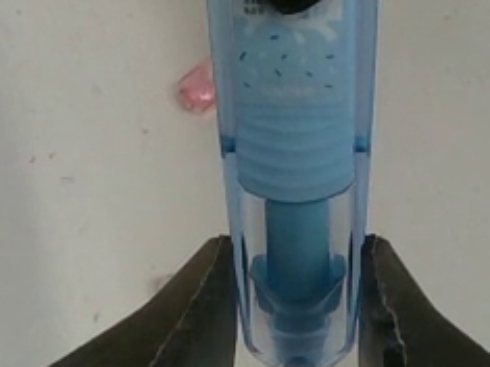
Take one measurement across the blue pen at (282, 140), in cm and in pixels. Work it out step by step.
Physical span ≈ 2.5 cm
Endpoints: (222, 140), (370, 140)
Span in pixels = 370 − 222 = 148 px
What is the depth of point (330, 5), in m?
0.120
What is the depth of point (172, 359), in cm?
8.9
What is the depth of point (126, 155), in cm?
39.9
